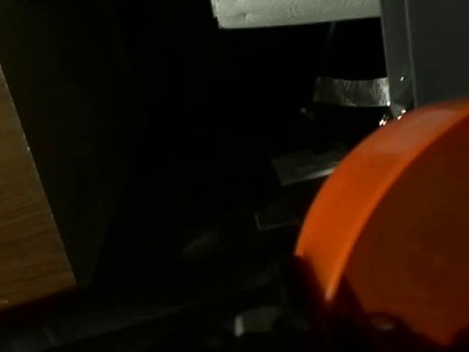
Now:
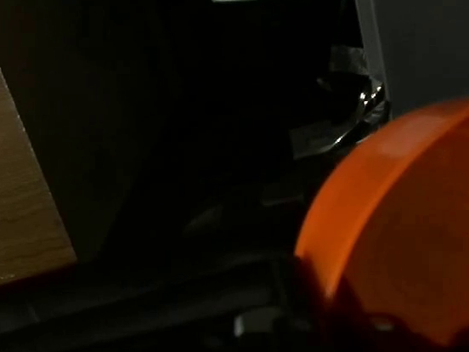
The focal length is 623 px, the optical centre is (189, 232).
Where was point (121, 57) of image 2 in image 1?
[98, 84]
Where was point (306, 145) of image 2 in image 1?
[292, 173]
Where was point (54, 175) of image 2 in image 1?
[54, 197]
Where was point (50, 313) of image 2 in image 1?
[70, 336]
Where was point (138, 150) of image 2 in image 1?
[117, 178]
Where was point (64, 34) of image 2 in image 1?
[55, 57]
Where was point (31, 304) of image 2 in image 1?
[46, 328]
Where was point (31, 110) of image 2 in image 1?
[33, 130]
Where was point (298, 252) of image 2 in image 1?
on the gripper
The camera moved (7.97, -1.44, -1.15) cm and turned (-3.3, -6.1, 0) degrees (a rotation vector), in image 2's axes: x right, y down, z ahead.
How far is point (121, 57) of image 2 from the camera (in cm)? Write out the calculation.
In image 1: (98, 84)
Lens distortion: small
Without the rotation = (98, 84) rotated by (3.3, 6.1, 0) degrees = (164, 47)
Parallax in x = 164 − 121 = 43 px
Pixels from centre = 164 − 189 = -25 px
Depth = (focal length × move right − pixels from centre × move ahead) ÷ parallax = (623 × 7.97 − (-25) × (-1.15)) ÷ 43 = (4965.31 − 28.75) ÷ 43 = 4936.56 ÷ 43 = 114.8 cm
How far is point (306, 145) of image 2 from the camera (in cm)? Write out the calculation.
In image 1: (292, 173)
Lens distortion: small
Without the rotation = (292, 173) rotated by (3.3, 6.1, 0) degrees = (363, 135)
Parallax in x = 363 − 306 = 57 px
Pixels from centre = 363 − 189 = 174 px
Depth = (focal length × move right − pixels from centre × move ahead) ÷ parallax = (623 × 7.97 − 174 × (-1.15)) ÷ 57 = (4965.31 − (-200.1)) ÷ 57 = 5165.41 ÷ 57 = 90.6 cm
